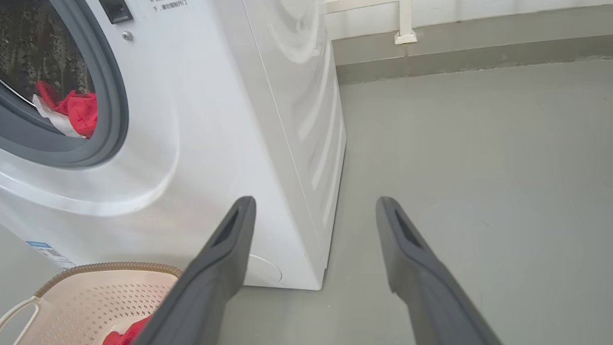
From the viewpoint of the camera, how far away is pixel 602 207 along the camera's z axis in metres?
0.48

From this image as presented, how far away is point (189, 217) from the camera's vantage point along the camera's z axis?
395 millimetres

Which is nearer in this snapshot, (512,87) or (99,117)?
(99,117)

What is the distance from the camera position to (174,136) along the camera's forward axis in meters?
0.30

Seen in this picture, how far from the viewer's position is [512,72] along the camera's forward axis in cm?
80.9

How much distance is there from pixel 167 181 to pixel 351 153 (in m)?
0.46

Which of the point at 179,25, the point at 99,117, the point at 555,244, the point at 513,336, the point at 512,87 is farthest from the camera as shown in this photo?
the point at 512,87

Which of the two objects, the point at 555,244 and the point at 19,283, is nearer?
the point at 555,244

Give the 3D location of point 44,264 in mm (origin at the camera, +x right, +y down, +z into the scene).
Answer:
(-606, 214, 692)

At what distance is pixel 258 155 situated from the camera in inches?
11.57

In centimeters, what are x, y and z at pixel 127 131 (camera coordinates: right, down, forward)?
(-20.1, -4.7, 33.5)

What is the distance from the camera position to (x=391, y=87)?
0.90m

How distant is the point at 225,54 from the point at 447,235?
45.7cm

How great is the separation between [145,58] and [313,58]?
244mm

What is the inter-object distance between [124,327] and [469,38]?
1088 millimetres

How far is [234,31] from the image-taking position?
23.2 centimetres

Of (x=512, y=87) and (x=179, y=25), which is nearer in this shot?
(x=179, y=25)

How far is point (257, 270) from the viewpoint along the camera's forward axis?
1.513 feet

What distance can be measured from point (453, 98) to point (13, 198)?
0.93 meters

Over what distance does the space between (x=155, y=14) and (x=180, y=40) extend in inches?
0.94

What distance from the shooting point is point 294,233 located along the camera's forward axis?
37.6 cm

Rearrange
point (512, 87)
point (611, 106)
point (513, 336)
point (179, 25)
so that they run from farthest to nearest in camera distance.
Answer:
1. point (512, 87)
2. point (611, 106)
3. point (513, 336)
4. point (179, 25)

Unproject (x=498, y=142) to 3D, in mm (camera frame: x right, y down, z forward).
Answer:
(408, -63, 639)
